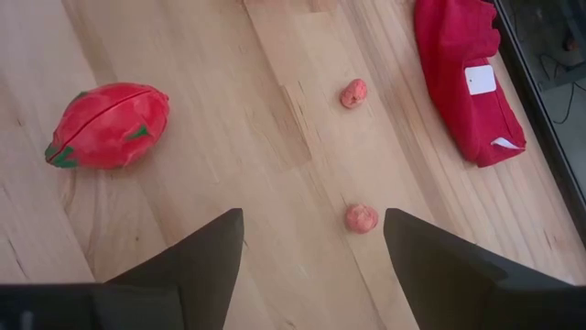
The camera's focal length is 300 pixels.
The alignment correction needed for the large red oval fruit at pixel [113, 123] in the gripper's own frame is 0.111 m to the left and 0.020 m up.
The forward distance from the fingertips along the gripper's pointing direction to the large red oval fruit at pixel [113, 123] is 0.069 m.
